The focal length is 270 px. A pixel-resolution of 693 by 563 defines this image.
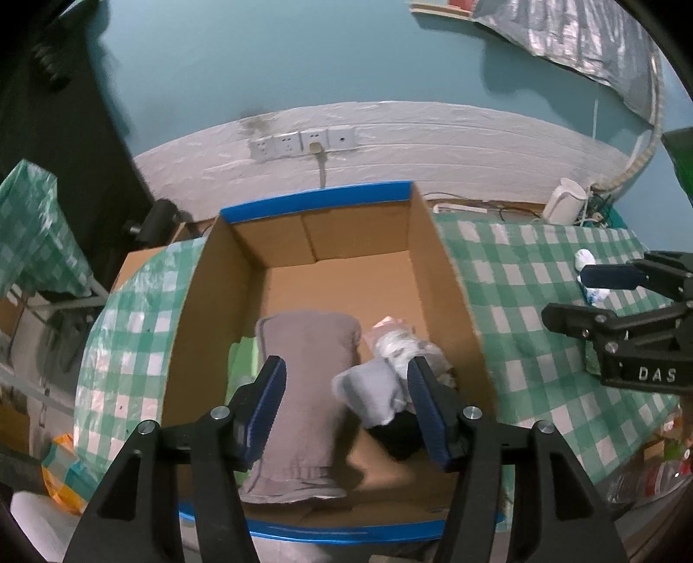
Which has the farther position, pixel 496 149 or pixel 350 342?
pixel 496 149

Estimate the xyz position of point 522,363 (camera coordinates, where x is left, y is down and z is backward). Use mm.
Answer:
(-202, 82, -245)

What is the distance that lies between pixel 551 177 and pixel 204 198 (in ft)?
4.55

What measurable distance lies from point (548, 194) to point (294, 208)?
3.668 ft

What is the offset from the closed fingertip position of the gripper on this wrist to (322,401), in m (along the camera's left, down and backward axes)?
(0.018, 0.054, -0.071)

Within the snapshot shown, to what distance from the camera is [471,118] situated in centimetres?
63.2

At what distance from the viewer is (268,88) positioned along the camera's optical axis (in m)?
0.58

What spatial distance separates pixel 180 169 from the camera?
76.4 cm

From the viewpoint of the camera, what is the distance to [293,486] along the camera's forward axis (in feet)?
0.50

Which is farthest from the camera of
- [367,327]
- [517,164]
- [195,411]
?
[517,164]

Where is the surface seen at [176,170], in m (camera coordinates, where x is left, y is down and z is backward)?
(0.620, -0.446, -0.764)

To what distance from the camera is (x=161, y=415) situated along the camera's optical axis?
143mm

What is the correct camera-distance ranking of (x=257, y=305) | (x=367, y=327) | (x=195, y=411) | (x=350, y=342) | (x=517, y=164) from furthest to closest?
(x=517, y=164) → (x=257, y=305) → (x=367, y=327) → (x=350, y=342) → (x=195, y=411)

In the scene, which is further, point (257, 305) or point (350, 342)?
point (257, 305)

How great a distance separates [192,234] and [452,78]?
1.11m

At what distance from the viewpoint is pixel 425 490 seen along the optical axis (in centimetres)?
18.9

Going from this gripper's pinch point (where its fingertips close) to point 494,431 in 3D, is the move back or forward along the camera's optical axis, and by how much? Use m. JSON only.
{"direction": "back", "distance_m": 0.068}

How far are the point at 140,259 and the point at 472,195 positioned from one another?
105.0 centimetres

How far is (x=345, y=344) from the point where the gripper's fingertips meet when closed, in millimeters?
128

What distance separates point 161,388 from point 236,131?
2.496 feet

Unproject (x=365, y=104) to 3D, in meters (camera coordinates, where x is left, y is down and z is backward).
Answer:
(-0.059, -0.542, -0.630)

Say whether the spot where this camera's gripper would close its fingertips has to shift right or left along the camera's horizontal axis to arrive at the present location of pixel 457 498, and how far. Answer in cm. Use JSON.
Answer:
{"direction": "right", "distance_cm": 2.7}

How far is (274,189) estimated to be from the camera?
884mm

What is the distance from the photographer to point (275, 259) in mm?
346

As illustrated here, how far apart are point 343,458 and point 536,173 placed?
110.9 cm

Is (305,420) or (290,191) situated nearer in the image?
(305,420)

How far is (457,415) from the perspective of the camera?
0.07 meters
